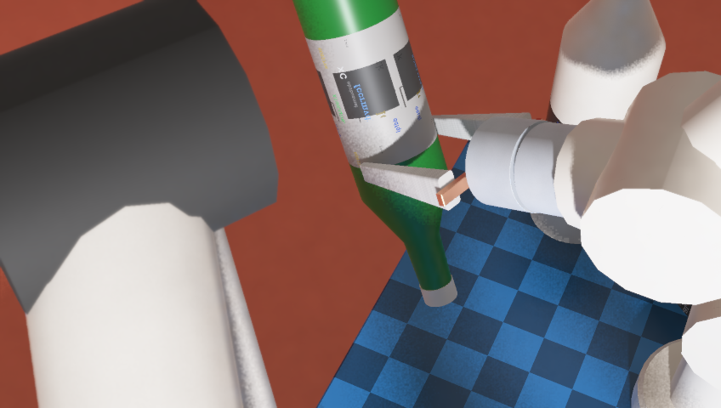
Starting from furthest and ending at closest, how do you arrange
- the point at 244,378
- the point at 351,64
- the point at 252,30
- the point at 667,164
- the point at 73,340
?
1. the point at 252,30
2. the point at 351,64
3. the point at 667,164
4. the point at 244,378
5. the point at 73,340

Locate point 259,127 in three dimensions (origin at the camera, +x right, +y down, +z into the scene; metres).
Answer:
(-0.031, -0.024, 0.311)

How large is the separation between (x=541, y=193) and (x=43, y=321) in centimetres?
42.6

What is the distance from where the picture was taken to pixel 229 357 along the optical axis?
12.48 inches

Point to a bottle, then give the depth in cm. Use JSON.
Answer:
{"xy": [382, 119], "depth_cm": 76.2}

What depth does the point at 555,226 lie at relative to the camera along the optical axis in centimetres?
100.3

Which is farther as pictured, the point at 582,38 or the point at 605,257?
the point at 582,38

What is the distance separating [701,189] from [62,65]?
1.235ft

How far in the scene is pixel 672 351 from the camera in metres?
0.890

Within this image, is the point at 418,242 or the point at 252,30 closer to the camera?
the point at 418,242

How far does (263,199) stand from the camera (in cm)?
33.2

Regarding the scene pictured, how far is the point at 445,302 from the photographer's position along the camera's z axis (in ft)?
2.827

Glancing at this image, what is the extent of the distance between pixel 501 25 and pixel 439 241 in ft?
5.737

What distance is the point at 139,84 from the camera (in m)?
0.299

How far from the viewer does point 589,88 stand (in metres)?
0.856

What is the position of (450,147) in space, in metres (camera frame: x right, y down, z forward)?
(0.201, -0.127, 2.234)

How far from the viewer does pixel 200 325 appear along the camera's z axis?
30.4cm

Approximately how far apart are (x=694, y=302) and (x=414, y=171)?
0.222 meters
